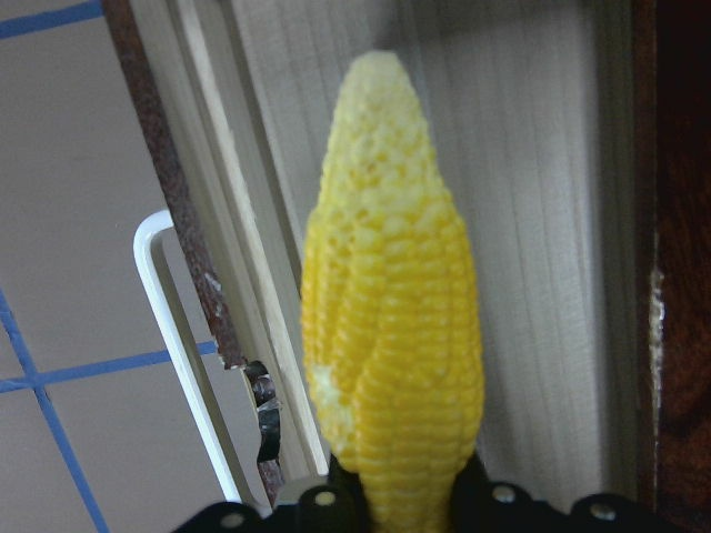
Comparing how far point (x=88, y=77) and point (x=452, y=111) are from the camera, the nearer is point (x=452, y=111).
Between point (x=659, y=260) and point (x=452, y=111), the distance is 11 centimeters.
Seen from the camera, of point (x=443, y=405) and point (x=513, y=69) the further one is point (x=513, y=69).
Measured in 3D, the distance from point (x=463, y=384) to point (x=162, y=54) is 13 centimeters.
